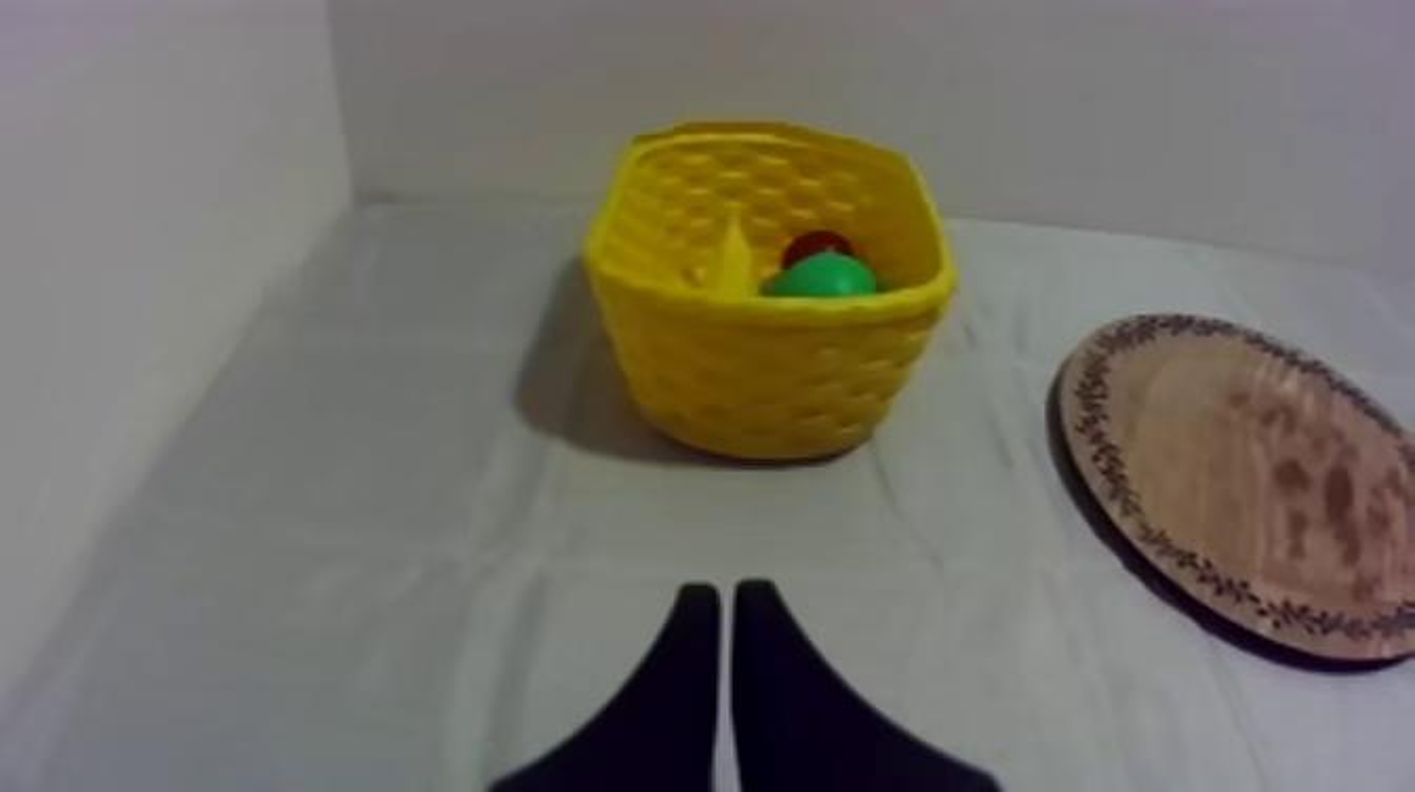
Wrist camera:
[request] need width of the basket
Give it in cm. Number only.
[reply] 17.6
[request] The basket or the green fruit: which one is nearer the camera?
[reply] basket
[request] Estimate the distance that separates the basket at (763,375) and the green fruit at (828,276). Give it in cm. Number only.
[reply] 12.1
